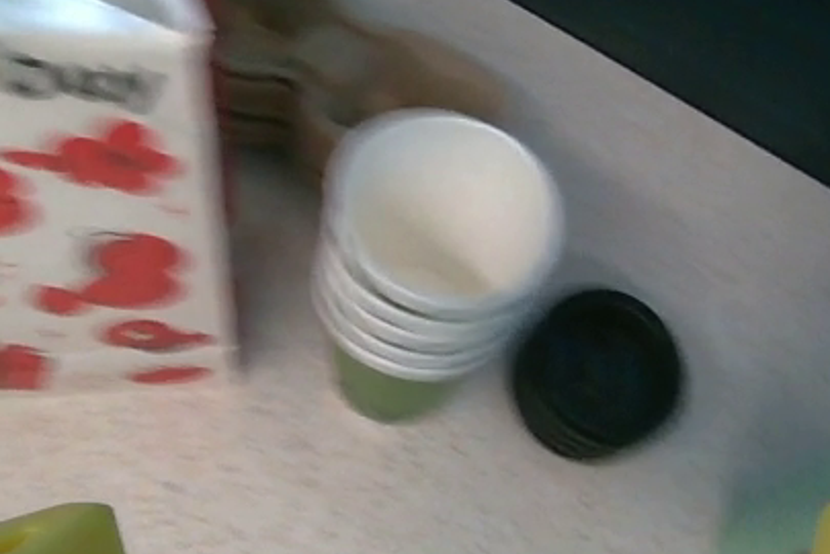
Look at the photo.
So in this shot, is the lid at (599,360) right or left of the paper bag at (11,185)? right
Considering only the image's vertical axis, to reach the paper bag at (11,185), which way does the lid need to move? up
Considering only width, is the lid too wide to pass between fingers opened to 12 cm? Return a boolean. false
Quick one: is the lid farther from the lens than the paper bag at (11,185), or closer? farther
